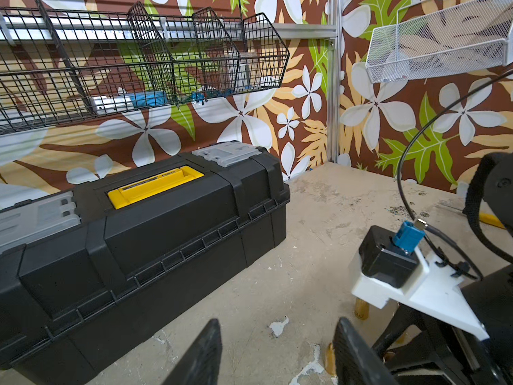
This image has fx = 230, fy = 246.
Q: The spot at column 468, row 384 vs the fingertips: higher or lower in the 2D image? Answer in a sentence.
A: The spot at column 468, row 384 is lower in the 2D image.
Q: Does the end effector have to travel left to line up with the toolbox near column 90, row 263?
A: yep
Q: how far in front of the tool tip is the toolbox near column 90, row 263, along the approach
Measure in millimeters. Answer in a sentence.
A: Along where the gripper points, the separation between its tips and the toolbox near column 90, row 263 is 133 millimeters.
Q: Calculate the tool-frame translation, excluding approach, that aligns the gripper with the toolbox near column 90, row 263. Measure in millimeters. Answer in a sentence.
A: The in-plane displacement from the gripper axis to the toolbox near column 90, row 263 amounts to 208 millimeters left and 82 millimeters down.
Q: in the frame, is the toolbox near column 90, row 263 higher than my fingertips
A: Yep.
